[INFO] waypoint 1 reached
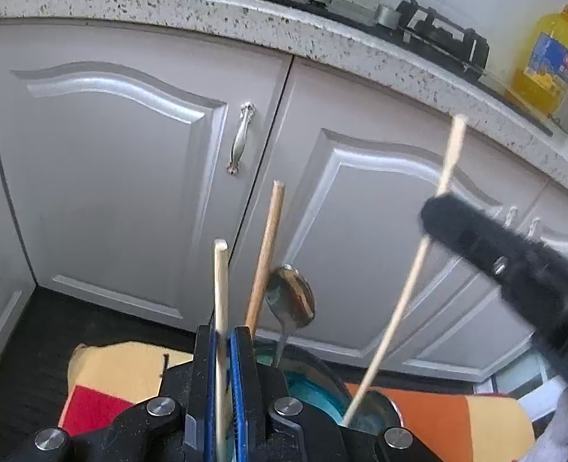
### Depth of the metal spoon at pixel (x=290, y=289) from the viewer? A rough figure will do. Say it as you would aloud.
seventeen centimetres

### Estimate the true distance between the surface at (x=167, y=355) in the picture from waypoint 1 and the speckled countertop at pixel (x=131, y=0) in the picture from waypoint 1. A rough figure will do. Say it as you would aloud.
thirty-eight centimetres

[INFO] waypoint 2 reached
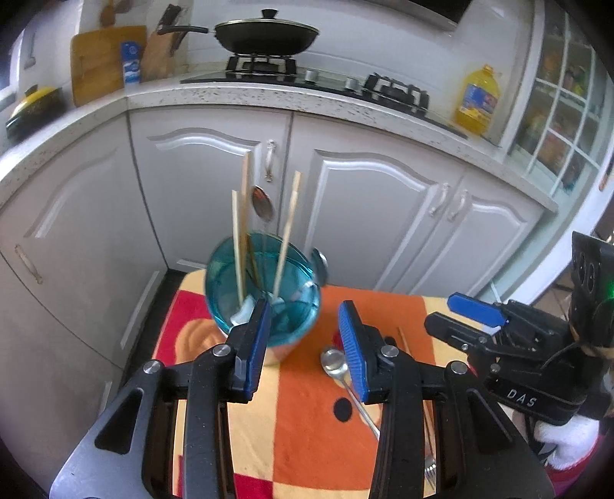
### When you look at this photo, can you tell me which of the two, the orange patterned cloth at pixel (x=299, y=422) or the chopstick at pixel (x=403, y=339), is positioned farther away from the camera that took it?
the chopstick

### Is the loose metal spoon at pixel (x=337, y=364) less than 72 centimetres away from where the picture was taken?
yep

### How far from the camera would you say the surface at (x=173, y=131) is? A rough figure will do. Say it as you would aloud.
forty-seven centimetres

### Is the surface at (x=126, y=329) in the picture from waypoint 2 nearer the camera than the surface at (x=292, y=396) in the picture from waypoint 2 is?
nope

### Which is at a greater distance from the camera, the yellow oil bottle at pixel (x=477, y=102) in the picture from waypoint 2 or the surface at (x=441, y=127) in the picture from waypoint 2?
the yellow oil bottle at pixel (x=477, y=102) in the picture from waypoint 2

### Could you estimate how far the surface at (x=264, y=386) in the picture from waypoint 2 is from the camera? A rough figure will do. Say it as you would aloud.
twenty-seven centimetres

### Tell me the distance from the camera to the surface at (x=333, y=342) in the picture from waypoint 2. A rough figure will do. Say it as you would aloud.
thirty-three centimetres

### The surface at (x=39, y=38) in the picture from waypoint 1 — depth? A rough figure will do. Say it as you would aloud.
thirty-four centimetres

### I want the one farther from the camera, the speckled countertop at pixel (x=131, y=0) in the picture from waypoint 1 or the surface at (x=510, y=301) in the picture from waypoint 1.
the speckled countertop at pixel (x=131, y=0) in the picture from waypoint 1

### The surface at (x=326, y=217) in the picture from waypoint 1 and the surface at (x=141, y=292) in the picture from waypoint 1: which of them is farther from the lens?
the surface at (x=141, y=292) in the picture from waypoint 1

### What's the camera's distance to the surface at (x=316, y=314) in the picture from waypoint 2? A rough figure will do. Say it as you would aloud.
twenty-three centimetres

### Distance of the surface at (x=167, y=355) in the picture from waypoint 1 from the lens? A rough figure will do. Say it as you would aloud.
thirty-one centimetres

